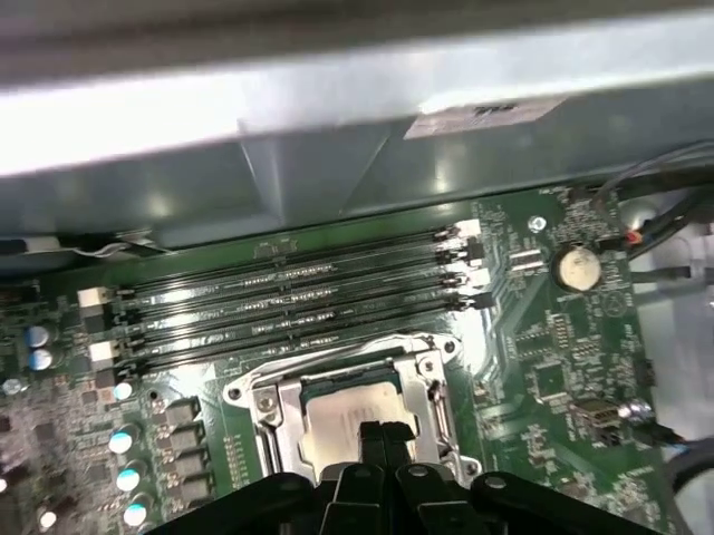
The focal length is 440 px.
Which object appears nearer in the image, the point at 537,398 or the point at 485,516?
the point at 485,516

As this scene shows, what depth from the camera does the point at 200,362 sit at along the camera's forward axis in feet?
0.597

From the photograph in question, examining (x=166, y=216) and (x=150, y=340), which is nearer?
(x=166, y=216)

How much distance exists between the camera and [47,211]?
10.9 cm

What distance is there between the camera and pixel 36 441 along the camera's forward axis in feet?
0.568

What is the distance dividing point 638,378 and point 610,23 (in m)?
0.209

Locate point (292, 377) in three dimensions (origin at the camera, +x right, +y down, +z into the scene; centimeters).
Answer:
(-2.6, 4.4, 18.4)

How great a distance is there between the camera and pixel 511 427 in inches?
7.88

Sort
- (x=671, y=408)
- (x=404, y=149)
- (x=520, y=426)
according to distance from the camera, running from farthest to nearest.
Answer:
(x=671, y=408), (x=520, y=426), (x=404, y=149)

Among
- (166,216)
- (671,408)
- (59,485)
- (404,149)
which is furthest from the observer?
(671,408)

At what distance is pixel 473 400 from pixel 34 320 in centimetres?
18.6

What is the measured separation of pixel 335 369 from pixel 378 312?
0.099 ft

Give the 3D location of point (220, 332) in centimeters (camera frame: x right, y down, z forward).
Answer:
(-5.5, 2.5, 18.3)

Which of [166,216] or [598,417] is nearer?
[166,216]

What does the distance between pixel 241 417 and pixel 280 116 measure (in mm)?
167

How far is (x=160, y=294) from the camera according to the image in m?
0.179

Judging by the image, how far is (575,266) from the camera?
7.85 inches

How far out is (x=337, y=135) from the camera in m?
0.080

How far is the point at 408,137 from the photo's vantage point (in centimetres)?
9.1

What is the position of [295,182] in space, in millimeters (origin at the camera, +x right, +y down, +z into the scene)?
(-15, -22, 109)

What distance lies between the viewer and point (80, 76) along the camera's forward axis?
38 millimetres

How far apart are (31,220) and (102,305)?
5.6cm

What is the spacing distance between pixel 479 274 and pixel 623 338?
0.088 m
